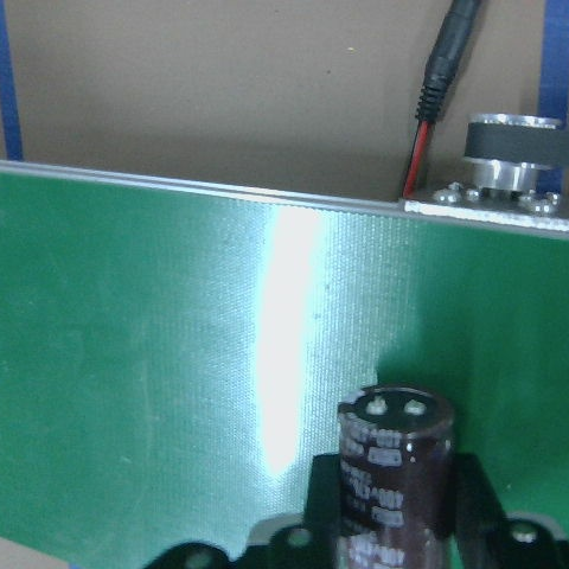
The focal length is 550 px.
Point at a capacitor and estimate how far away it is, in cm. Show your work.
Position in the image: (396, 427)
Endpoints: (340, 477), (448, 477)
Size in pixels = 448 − 340 = 108 px
Real size ≈ 2.7 cm
Distance from the camera = focal length × real size ÷ size in pixels = 550 × 2.7 ÷ 108 = 13.8 cm
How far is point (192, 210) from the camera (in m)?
0.164
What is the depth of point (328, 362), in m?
0.163
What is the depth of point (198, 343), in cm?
17.5
